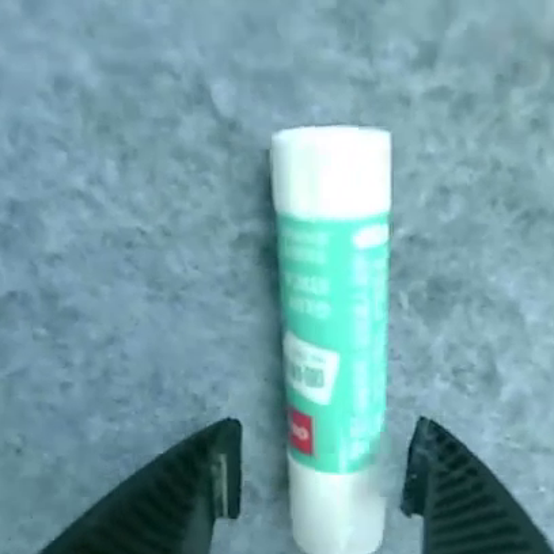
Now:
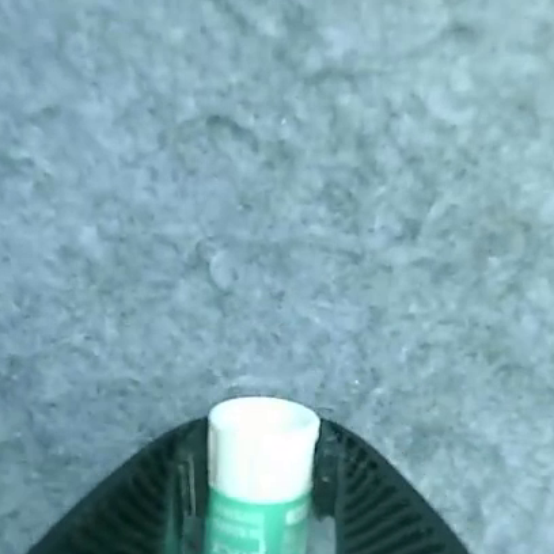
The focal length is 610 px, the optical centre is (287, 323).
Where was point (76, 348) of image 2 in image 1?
[78, 192]
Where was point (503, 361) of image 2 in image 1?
[524, 208]
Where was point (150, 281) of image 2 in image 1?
[150, 117]
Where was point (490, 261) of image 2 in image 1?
[514, 92]
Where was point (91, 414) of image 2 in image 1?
[94, 266]
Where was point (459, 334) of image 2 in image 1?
[480, 177]
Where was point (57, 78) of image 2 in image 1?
out of view
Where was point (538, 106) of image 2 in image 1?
out of view
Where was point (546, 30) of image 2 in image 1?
out of view
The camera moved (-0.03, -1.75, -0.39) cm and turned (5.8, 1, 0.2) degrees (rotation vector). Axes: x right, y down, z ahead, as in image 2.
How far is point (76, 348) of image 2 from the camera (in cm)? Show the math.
Same point in image 1: (78, 192)
Lens distortion: small
Without the rotation = (78, 192) rotated by (-5.8, -1, -0.2) degrees = (69, 256)
Shift in y = 256 - 348 = -92 px
Pixels from centre = 256 - 323 = -67 px
Depth = (focal length × move down - pixels from centre × move ahead) / shift = (610 × (-1.75) - (-67) × (-0.39)) / (-92) = (-1067.5 - 26.13) / (-92) = -1093.63 / (-92) = 11.9 cm
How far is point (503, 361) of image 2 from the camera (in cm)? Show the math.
Same point in image 1: (524, 208)
Lens distortion: small
Without the rotation = (524, 208) rotated by (-5.8, -1, -0.2) degrees = (508, 271)
Shift in y = 271 - 361 = -90 px
Pixels from centre = 271 - 323 = -52 px
Depth = (focal length × move down - pixels from centre × move ahead) / shift = (610 × (-1.75) - (-52) × (-0.39)) / (-90) = (-1067.5 - 20.28) / (-90) = -1087.78 / (-90) = 12.1 cm
